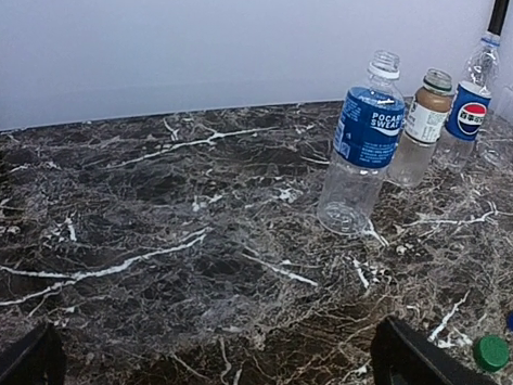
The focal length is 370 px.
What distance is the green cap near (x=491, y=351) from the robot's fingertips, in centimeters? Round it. Approximately 34 cm.
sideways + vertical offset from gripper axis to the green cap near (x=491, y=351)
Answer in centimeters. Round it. Right: 27 cm; down: 20 cm.
